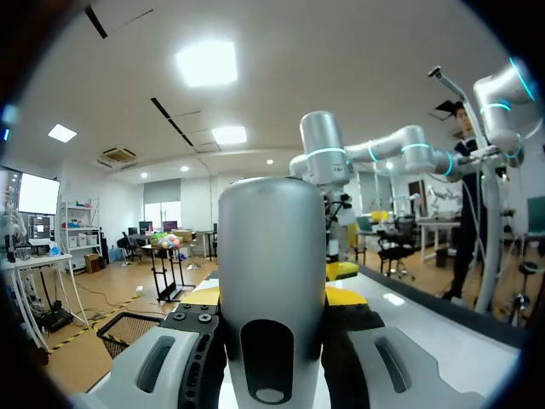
In camera coordinates, point column 214, row 101 has a depth of 6.8 ft.
In camera coordinates, point column 405, row 102 has a depth of 6.3 ft.
In camera coordinates, point column 134, row 246 has a depth of 11.7 ft.
In camera coordinates, point column 410, row 258 has a depth of 9.1 ft.
